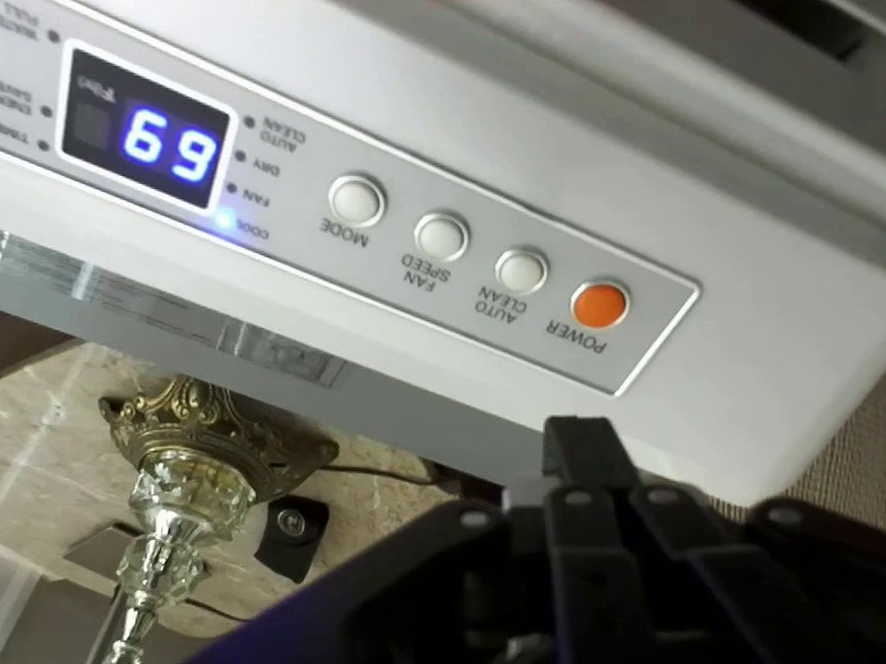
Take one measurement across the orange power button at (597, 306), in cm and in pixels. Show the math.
Physical size ~ 1.7 cm
Opposite edges: (572, 306), (627, 306)
Apparent size = 627 - 572 = 55 px
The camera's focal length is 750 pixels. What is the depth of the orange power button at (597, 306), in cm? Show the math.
Distance from the camera = focal length * physical size / apparent size = 750 * 1.7 / 55 = 23.2 cm
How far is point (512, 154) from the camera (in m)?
0.197
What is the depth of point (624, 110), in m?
0.198
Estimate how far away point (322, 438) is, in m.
0.731
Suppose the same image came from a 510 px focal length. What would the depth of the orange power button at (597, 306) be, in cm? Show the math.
Distance from the camera = focal length * physical size / apparent size = 510 * 1.7 / 55 = 15.8 cm
